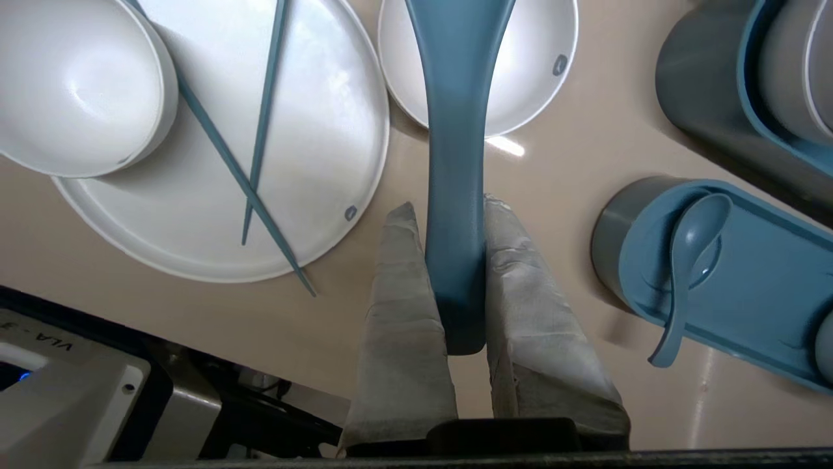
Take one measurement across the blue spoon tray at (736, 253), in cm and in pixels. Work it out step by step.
True size ≈ 12.6 cm
Opposite edges: (701, 342), (759, 199)
Size in the image = √((759 - 701)² + (342 - 199)²) = 154 px
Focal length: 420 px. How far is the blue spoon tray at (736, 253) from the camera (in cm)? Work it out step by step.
Depth = focal length · true size / size in the image = 420 · 12.6 / 154 = 34.4 cm
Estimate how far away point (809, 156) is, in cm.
27.4
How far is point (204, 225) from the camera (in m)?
0.324
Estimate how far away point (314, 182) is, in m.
0.323
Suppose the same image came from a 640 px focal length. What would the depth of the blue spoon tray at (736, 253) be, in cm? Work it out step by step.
Depth = focal length · true size / size in the image = 640 · 12.6 / 154 = 52.4 cm
